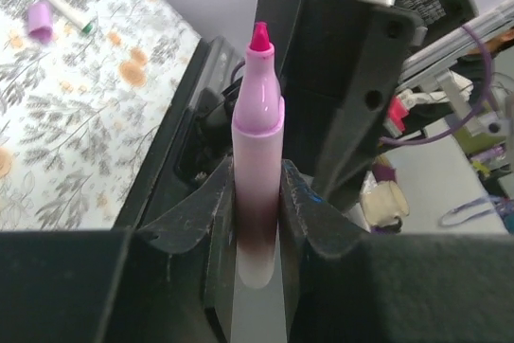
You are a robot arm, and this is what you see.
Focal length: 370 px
I'd like to know the width of the lilac-pink cap.
Answer:
25 millimeters
What is the Euclidean distance between the pink pen near (257, 126) and the lilac-pink cap near (40, 10)?
Answer:
397 millimeters
checking depth order, the pink pen near (257, 126) or the slim white pen near (80, 20) nearer the camera?
Answer:
The pink pen
What would a ruler say the lilac-pink cap is, lengthwise?
Answer:
43 millimeters
